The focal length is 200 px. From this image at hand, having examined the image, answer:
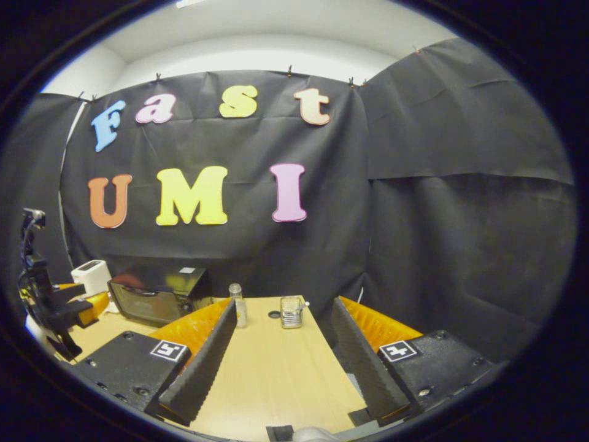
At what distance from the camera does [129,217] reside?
72.4cm

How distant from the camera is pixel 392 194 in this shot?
838 mm

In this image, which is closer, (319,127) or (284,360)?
(284,360)

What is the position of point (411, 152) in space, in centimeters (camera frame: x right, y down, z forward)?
(50.6, -33.2, 68.7)

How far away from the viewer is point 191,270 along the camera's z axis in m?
0.640

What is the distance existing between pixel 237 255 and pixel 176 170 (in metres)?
0.555

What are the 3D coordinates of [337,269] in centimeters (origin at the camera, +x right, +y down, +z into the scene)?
(23.1, 28.6, 99.4)

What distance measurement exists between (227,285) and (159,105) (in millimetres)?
1180

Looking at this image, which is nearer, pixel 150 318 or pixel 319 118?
pixel 150 318

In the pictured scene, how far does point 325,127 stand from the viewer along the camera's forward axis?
92.8cm

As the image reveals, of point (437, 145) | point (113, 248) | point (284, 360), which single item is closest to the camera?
point (284, 360)

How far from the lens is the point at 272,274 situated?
92.3 centimetres

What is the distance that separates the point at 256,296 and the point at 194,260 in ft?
1.223

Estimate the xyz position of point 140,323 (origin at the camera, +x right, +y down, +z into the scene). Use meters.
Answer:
(-0.551, 0.419, 0.450)

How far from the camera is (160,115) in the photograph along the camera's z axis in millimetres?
721

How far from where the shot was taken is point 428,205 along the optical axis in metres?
0.639

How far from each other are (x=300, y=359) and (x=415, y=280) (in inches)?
22.84

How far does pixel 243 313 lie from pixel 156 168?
84.3 cm

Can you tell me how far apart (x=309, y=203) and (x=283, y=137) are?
1.286 ft

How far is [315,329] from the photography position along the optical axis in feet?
1.894

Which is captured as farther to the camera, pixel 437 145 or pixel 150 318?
pixel 437 145

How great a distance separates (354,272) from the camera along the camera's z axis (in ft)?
3.343

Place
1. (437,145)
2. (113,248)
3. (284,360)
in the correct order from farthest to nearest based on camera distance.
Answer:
(113,248) > (437,145) > (284,360)
